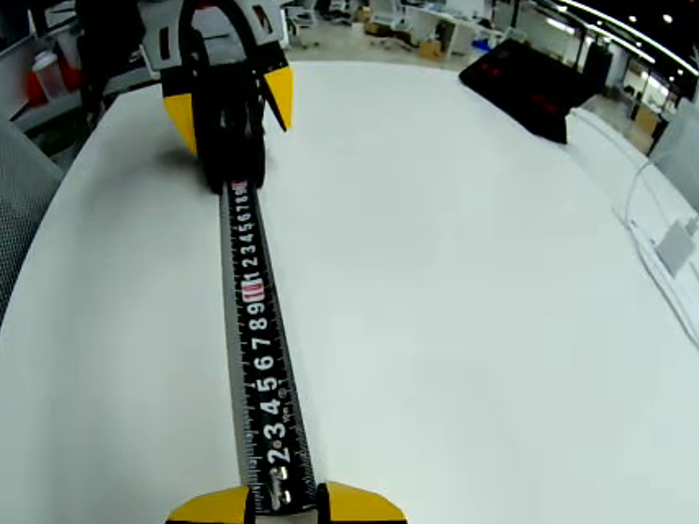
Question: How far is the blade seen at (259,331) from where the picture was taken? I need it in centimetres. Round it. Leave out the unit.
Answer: 15

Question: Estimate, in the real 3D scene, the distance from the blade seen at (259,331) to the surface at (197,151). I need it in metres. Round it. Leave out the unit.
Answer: 0.16

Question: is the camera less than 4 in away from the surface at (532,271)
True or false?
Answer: False

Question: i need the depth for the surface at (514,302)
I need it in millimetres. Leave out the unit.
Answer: 200

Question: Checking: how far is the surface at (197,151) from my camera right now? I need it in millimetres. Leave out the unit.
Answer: 231

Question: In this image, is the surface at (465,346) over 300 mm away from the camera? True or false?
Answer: False

